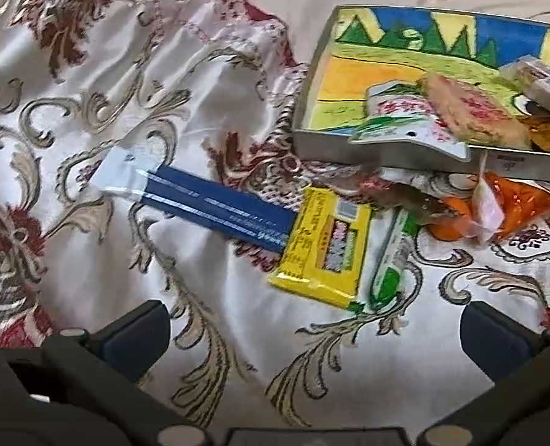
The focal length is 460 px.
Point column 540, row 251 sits 11.2 in from the camera.
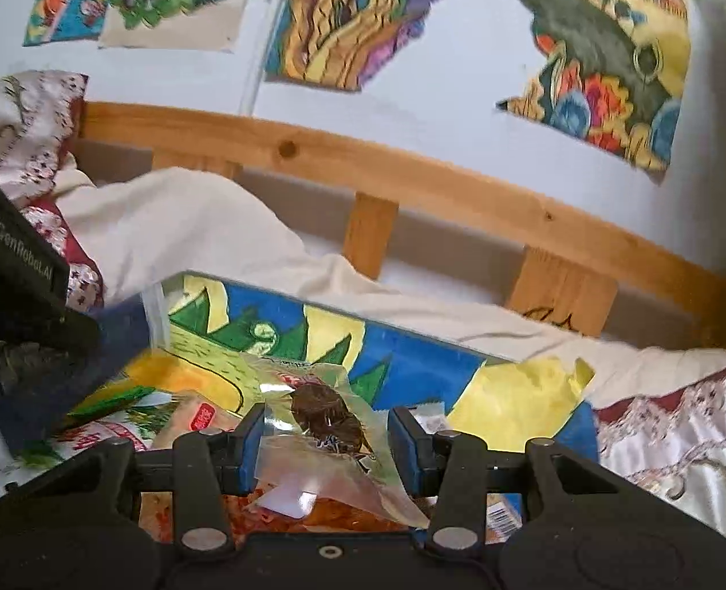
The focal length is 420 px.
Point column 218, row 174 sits 17.2 in from the camera.
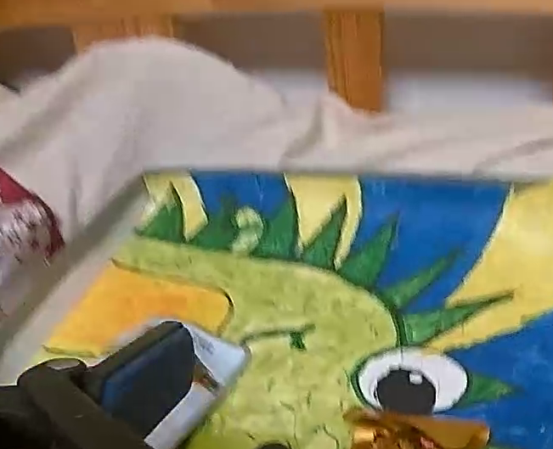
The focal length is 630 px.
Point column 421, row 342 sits 12.9 in from the camera.
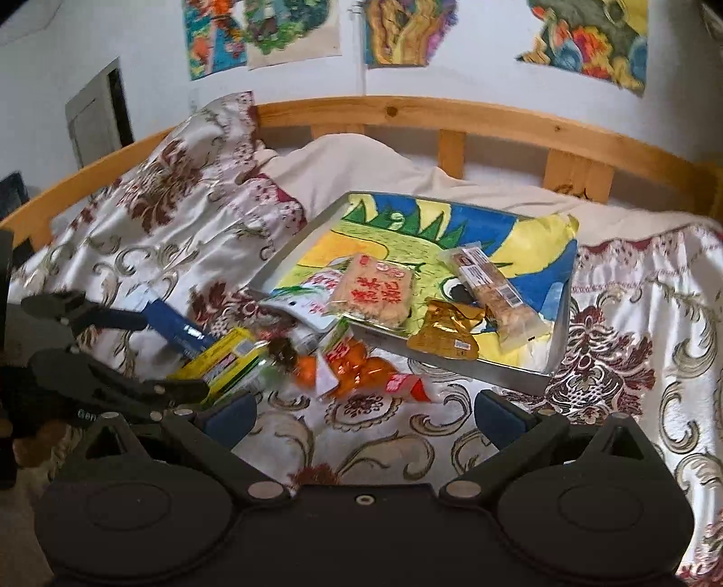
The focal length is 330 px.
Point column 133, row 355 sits 12.3 in from the camera.
